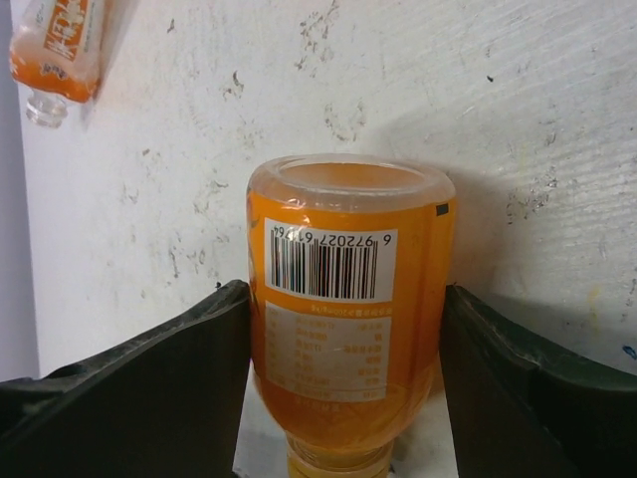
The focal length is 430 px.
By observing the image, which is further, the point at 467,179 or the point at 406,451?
the point at 406,451

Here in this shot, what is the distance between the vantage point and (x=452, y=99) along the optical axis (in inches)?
5.85

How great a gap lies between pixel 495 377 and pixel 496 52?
0.344 ft

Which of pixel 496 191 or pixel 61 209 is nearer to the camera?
pixel 496 191

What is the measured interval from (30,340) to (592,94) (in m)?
0.738

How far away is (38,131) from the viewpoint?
569mm

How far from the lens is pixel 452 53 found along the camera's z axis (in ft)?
0.486

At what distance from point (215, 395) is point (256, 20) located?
19.8cm

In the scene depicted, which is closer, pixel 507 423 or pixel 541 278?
pixel 507 423

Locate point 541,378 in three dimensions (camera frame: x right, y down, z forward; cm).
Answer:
(3.6, 2.3, 6.7)

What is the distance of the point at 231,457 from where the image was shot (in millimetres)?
120

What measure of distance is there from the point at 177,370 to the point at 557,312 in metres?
0.107

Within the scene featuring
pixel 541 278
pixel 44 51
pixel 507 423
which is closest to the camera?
pixel 507 423

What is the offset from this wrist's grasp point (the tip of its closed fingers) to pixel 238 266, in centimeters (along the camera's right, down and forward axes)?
(-5.5, -0.2, 10.1)

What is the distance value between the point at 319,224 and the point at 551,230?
0.240 feet

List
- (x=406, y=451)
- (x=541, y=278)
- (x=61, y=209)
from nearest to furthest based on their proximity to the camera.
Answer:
(x=541, y=278)
(x=406, y=451)
(x=61, y=209)

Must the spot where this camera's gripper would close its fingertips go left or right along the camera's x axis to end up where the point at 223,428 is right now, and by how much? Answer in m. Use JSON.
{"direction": "left", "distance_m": 0.034}

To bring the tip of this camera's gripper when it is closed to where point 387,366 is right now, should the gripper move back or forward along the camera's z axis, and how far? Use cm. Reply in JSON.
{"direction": "back", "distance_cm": 3.2}

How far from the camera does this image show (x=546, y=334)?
0.418ft

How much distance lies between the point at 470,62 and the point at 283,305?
0.103 meters

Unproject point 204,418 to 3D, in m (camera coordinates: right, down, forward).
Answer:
(-0.025, 0.040, 0.099)

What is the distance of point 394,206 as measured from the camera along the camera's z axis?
10.5 centimetres

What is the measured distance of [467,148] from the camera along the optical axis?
14.5 cm

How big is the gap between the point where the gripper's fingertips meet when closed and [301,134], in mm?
92

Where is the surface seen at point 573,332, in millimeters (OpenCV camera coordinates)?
(76, 28, 121)

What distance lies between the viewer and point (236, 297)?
0.418 feet

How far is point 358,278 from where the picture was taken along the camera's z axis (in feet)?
0.353
